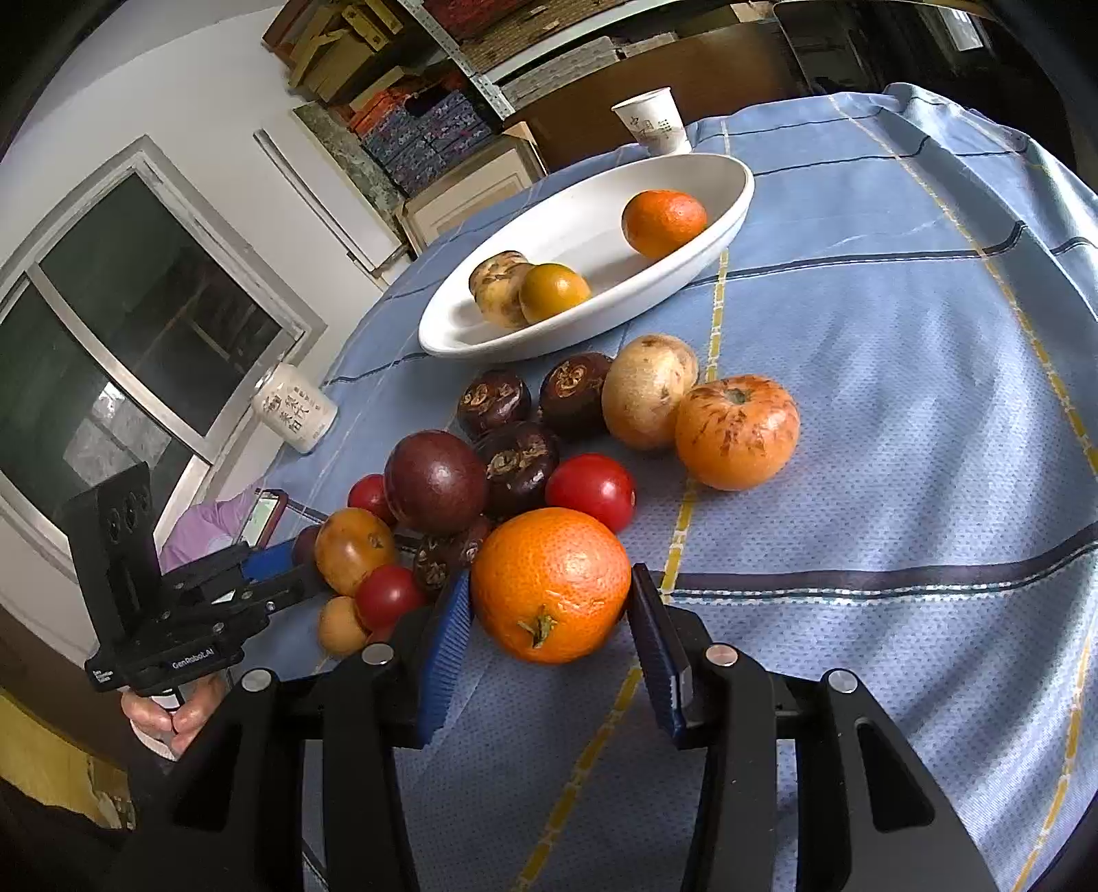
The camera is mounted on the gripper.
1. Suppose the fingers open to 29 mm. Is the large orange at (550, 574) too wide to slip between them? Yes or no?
yes
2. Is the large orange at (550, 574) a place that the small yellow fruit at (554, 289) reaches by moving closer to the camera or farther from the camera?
closer
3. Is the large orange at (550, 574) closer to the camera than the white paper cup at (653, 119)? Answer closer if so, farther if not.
closer
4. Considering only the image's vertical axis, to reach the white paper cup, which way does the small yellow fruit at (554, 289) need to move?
up
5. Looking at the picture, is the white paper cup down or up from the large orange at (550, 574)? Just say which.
up
